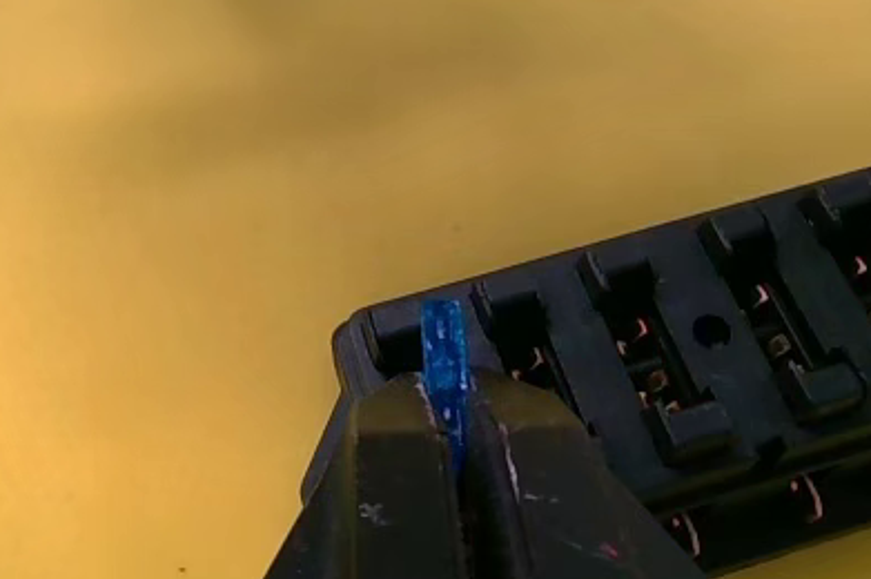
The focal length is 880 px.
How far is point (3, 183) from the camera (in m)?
0.157
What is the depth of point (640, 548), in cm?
6.6
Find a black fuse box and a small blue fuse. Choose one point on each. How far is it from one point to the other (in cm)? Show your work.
Black fuse box: at (800, 366), depth ≈ 11.2 cm
Small blue fuse: at (444, 328), depth ≈ 10.1 cm
Difference across the image ≈ 4.7 cm
Depth difference = 11.2 − 10.1 = 1.1 cm
Distance = √(difference across the image² + depth difference²) = √(4.7² + 1.1²) = 4.8 cm
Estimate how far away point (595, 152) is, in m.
0.155
